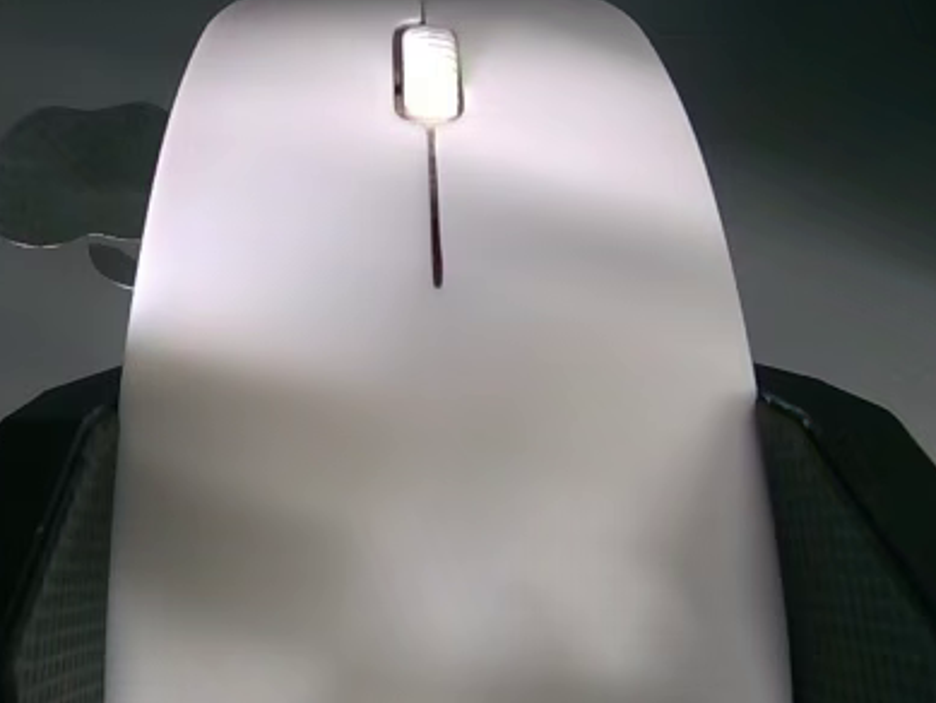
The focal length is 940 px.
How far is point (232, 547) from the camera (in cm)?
7.2
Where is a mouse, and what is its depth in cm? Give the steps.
Position in the image: (443, 619)
Endpoints: (121, 432), (754, 432)
Size in pixels = 754 - 121 = 633 px
Actual size: about 5.1 cm
Distance from the camera = focal length * actual size / size in pixels = 940 * 5.1 / 633 = 7.6 cm
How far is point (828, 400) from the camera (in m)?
0.076
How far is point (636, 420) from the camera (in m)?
0.077
